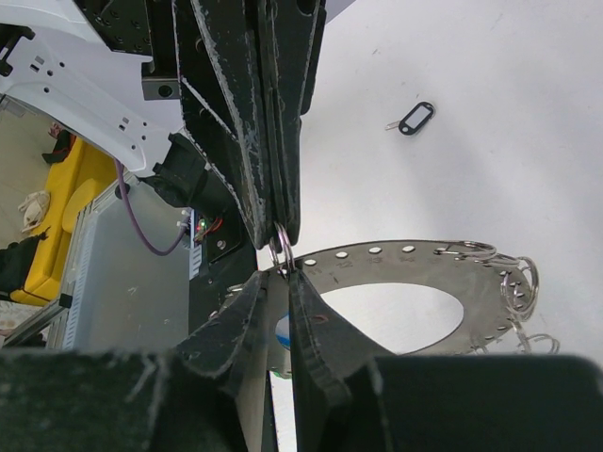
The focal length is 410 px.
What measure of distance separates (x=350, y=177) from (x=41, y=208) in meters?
2.686

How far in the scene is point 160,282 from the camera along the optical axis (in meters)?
0.662

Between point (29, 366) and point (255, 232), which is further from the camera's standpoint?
point (255, 232)

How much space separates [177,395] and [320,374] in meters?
0.027

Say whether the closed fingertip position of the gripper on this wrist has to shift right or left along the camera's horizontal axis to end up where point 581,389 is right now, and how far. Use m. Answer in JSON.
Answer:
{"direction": "right", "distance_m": 0.030}

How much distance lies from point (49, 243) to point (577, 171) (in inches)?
102.51

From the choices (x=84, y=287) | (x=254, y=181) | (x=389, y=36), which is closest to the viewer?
(x=254, y=181)

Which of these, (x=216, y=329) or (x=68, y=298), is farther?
(x=68, y=298)

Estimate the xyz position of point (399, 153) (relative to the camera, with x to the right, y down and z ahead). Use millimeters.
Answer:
(113, -84, 479)

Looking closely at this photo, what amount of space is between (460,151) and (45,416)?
1.479 ft

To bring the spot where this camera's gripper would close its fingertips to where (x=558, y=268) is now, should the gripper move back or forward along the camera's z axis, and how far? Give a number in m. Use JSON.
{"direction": "forward", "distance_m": 0.179}

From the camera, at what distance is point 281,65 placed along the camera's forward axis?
13.5cm

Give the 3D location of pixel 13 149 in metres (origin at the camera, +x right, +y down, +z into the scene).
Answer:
(-2.096, -0.559, 2.840)

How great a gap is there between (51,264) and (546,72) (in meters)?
2.495

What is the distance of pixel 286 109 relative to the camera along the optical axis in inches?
5.40

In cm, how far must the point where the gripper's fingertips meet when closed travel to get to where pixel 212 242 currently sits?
47.9

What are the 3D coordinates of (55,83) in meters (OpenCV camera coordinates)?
(-0.272, -0.158, 0.434)

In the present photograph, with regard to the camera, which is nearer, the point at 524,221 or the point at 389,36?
the point at 524,221

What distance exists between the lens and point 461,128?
0.444 metres

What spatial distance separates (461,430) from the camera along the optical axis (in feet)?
0.098

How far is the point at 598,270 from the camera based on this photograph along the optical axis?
1.022ft

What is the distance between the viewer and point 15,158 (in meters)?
2.813

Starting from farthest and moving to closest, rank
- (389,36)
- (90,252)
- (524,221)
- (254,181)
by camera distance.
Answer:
(90,252)
(389,36)
(524,221)
(254,181)

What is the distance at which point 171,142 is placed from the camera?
58.4 centimetres

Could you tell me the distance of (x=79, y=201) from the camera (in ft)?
7.894

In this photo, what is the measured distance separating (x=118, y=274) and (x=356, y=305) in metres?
0.534

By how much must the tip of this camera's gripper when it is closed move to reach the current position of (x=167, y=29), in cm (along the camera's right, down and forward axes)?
(-5.0, -10.5, 2.5)
